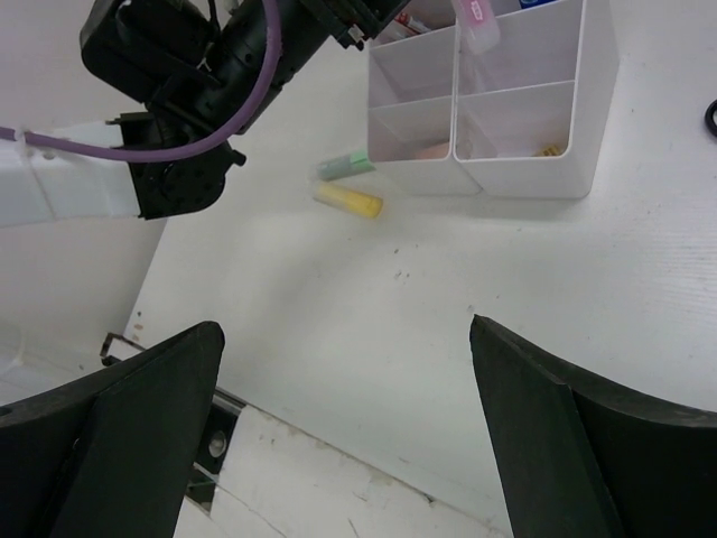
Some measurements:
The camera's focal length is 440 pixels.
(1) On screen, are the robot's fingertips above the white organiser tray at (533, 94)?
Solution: no
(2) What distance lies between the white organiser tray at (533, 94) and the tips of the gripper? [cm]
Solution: 27.0
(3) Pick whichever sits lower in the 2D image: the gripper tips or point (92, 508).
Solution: point (92, 508)
